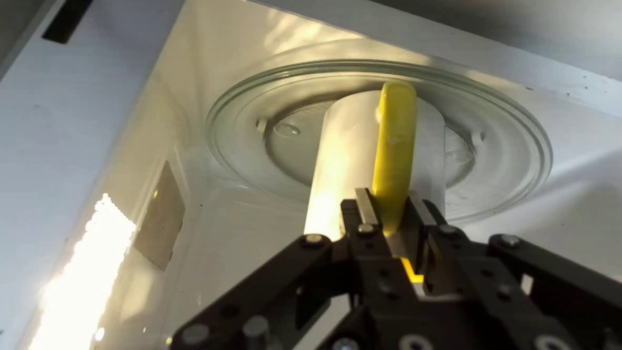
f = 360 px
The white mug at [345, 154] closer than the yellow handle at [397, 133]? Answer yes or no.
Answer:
No
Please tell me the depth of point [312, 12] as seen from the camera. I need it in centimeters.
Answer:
It's about 18.7 cm away.
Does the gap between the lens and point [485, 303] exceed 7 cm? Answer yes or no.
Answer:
Yes
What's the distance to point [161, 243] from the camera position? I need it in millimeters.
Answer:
Around 255 mm.
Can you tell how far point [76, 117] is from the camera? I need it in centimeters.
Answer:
That's 14.0 cm.
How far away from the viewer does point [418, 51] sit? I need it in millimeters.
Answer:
Maybe 192 mm.
